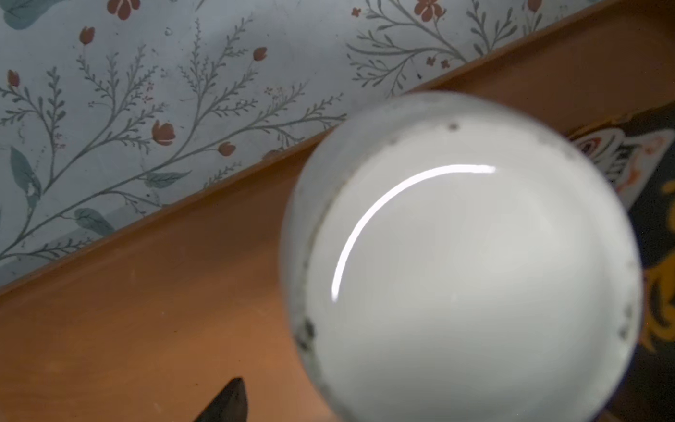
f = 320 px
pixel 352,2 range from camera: 0.148m
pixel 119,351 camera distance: 0.168m
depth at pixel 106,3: 0.160m
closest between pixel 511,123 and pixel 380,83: Pixel 511,123
